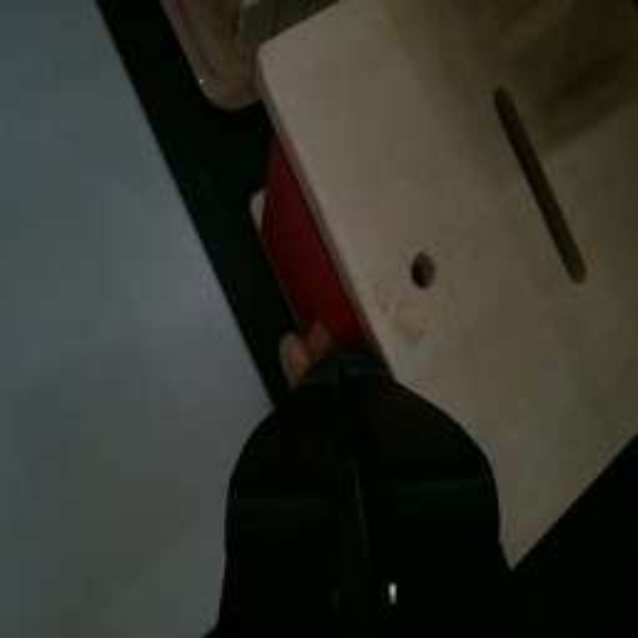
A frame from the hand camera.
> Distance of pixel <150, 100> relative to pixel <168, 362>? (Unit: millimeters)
111 millimeters.
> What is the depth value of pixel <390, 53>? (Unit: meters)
0.13 meters.
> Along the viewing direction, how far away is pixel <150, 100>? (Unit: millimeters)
218 millimeters.
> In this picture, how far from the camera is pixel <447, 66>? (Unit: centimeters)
13 centimeters.
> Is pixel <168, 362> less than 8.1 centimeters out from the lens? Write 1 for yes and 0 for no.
0
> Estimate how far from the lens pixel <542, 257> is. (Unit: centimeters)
13 centimeters.
